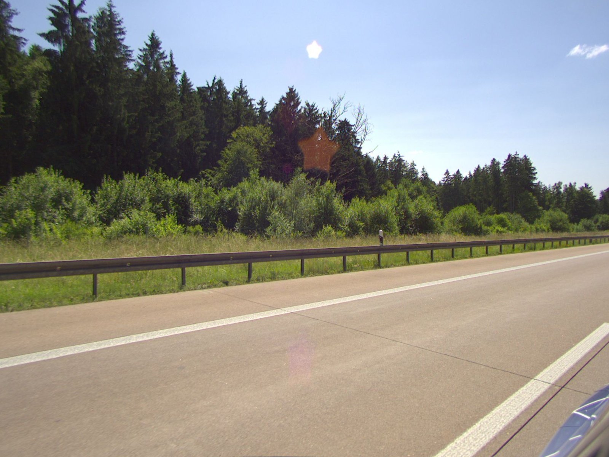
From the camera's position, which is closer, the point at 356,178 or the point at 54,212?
the point at 54,212

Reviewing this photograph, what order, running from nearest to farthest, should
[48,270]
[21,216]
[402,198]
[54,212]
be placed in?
[48,270] < [21,216] < [54,212] < [402,198]

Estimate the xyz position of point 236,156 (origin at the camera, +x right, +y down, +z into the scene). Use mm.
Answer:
(-9078, -9182, 49767)

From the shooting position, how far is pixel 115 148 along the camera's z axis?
38968mm

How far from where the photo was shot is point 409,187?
63340mm

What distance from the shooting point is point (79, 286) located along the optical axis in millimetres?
8290

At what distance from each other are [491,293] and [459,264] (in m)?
6.58

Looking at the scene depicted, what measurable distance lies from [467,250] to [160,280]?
18.8 metres

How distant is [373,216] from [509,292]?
29.8m

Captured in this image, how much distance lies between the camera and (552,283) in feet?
33.3

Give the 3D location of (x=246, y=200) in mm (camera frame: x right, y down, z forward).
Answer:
(-5497, -2585, 35696)

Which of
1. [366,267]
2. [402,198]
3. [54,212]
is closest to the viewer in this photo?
[366,267]

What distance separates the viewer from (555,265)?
49.0ft

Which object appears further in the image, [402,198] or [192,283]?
[402,198]

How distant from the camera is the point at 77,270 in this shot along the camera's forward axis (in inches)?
288

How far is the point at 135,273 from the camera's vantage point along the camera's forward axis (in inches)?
387

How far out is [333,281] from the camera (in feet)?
32.6

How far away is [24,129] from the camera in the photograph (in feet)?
142

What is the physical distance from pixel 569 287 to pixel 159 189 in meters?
32.1

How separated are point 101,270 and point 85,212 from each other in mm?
19229

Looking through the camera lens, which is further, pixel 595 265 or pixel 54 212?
pixel 54 212

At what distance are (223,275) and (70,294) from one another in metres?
3.77

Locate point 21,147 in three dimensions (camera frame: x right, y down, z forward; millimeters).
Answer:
(-33541, -9174, 42670)
